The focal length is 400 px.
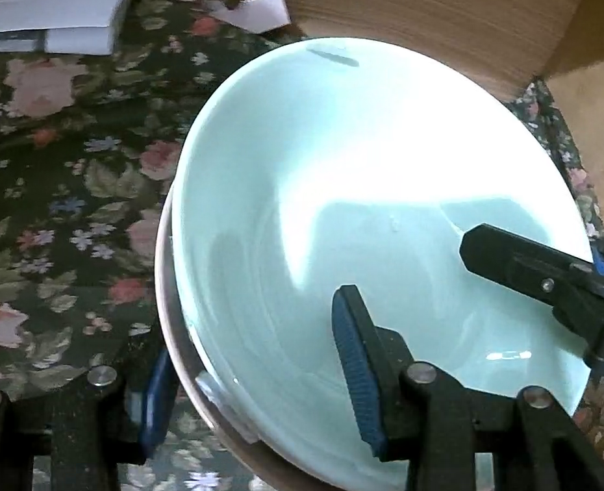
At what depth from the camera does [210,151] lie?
99 mm

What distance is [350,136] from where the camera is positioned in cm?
14.8

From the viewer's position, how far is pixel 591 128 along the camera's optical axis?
41.6cm

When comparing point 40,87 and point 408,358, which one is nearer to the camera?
point 408,358

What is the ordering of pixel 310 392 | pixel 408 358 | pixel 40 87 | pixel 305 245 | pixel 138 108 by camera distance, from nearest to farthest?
pixel 408 358 < pixel 310 392 < pixel 305 245 < pixel 40 87 < pixel 138 108

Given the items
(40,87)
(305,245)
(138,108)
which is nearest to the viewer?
(305,245)

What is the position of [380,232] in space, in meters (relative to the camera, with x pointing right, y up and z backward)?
(0.031, 0.005, -0.156)

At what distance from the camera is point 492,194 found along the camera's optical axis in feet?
0.503

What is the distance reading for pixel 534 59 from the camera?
468mm

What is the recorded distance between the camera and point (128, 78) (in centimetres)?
24.9

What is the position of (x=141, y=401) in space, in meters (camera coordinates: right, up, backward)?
(-0.031, -0.033, -0.072)

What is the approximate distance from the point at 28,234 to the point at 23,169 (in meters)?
0.058

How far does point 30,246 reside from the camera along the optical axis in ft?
0.683

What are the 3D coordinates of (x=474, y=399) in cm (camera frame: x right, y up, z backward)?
(3.8, -3.5, -7.8)

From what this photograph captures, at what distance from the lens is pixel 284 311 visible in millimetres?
128

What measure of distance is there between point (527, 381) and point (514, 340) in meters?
0.018

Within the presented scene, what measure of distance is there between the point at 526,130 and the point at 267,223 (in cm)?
11.1

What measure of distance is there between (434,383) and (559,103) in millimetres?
567

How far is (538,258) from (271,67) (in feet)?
0.362

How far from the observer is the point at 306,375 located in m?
0.122

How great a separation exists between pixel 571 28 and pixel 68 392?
0.652 metres

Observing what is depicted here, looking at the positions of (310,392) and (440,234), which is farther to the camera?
(440,234)

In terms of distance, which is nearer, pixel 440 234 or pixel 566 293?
pixel 566 293
